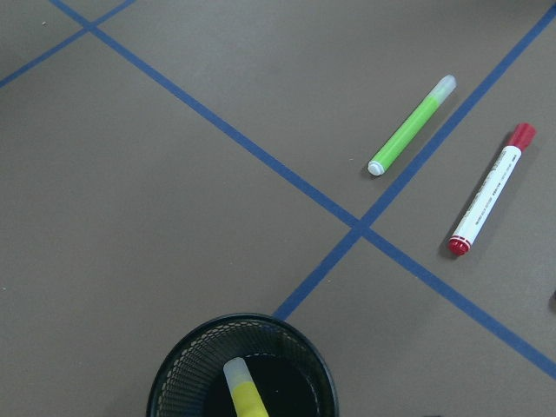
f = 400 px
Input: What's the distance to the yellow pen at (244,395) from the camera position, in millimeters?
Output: 244 millimeters.
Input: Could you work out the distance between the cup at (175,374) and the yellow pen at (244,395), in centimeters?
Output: 5.5 centimeters.
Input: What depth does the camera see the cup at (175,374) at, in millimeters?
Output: 209 millimeters.
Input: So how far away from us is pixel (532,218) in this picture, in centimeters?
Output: 32.8 centimeters.
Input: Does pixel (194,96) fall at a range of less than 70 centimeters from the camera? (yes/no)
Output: Yes.
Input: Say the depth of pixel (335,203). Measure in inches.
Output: 13.6 inches.
